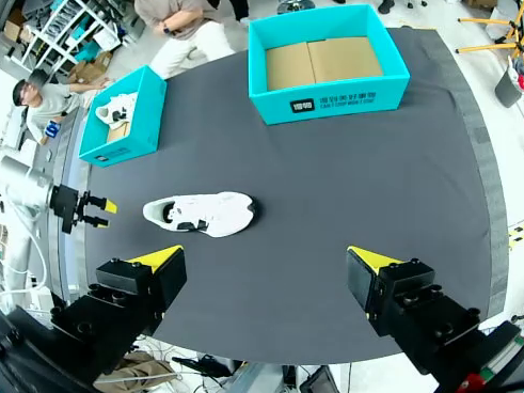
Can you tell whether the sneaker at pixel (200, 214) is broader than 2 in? yes
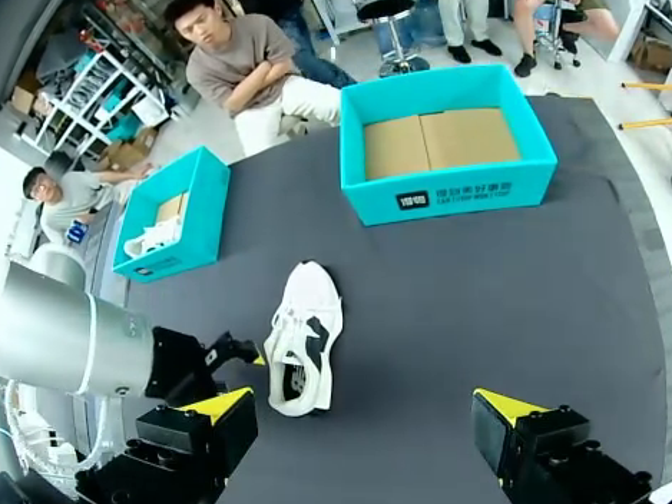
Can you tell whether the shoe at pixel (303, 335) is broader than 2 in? yes
